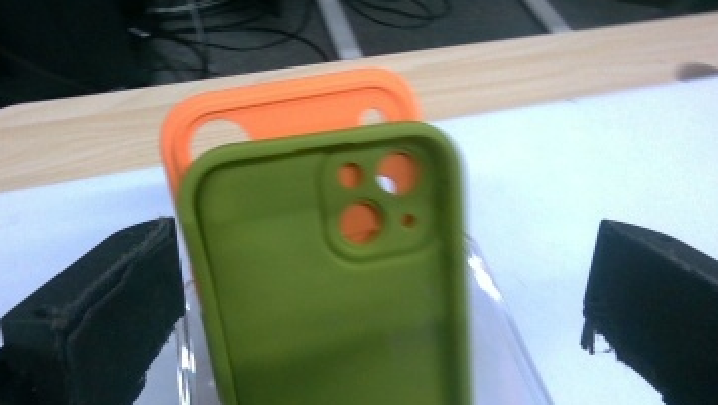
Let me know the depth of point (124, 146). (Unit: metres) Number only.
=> 0.287
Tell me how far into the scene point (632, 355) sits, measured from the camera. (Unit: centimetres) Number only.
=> 8.2
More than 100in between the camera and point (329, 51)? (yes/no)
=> No.
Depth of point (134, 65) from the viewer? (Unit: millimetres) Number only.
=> 1167
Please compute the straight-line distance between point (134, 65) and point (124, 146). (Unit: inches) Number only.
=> 41.1
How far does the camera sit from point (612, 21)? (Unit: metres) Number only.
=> 1.553
